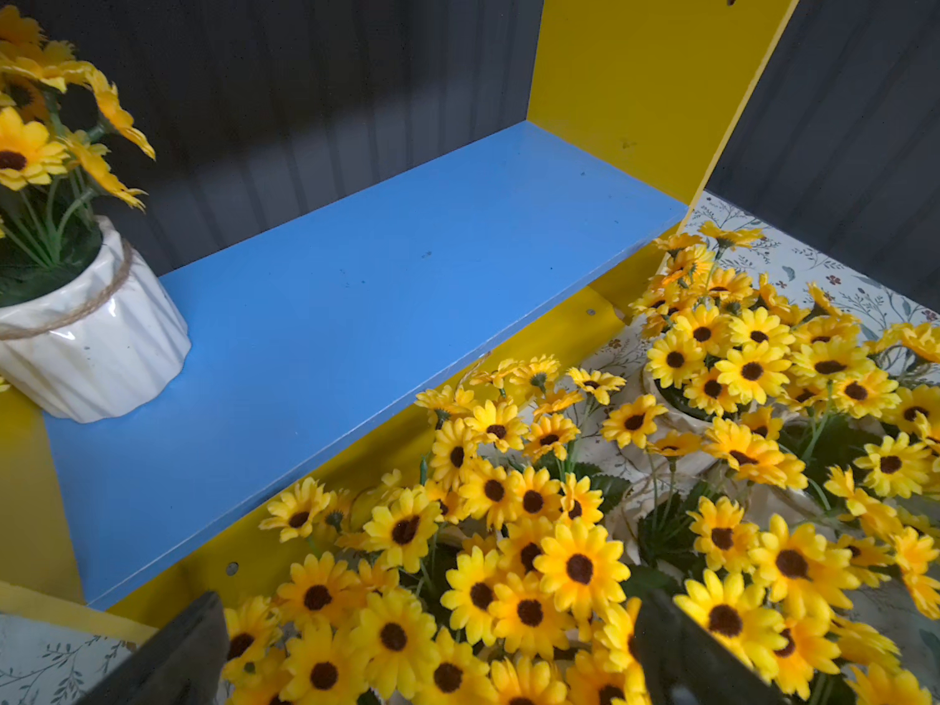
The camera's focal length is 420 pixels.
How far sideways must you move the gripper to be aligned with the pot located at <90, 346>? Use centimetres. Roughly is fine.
Around 17 centimetres to the left.
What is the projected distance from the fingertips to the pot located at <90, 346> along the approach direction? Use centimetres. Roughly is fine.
Approximately 13 centimetres.
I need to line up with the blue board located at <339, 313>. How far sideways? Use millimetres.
63 millimetres to the left, more or less.
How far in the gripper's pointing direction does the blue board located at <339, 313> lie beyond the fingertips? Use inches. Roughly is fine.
9 inches forward.
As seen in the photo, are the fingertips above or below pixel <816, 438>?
In the photo, the fingertips are below pixel <816, 438>.
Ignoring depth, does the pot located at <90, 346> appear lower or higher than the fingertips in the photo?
In the photo, the pot located at <90, 346> appears higher than the fingertips.
